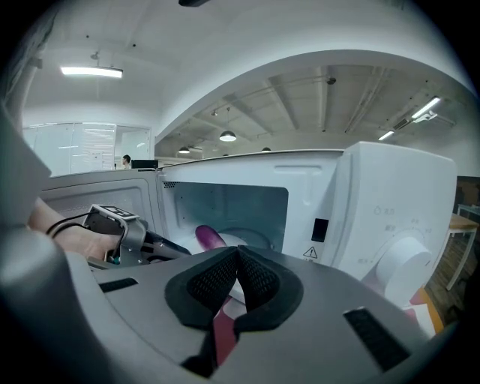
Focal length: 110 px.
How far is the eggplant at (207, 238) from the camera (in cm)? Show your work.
True size ~ 4.6 cm
Endpoints: (200, 244), (216, 232)
Size in pixels = sqrt((216 - 200)**2 + (244 - 232)**2) = 20 px
Depth = focal length * true size / size in pixels = 110 * 4.6 / 20 = 25.3 cm
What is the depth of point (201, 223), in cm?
37.5
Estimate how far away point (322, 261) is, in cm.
7.9
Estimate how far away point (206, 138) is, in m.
4.837
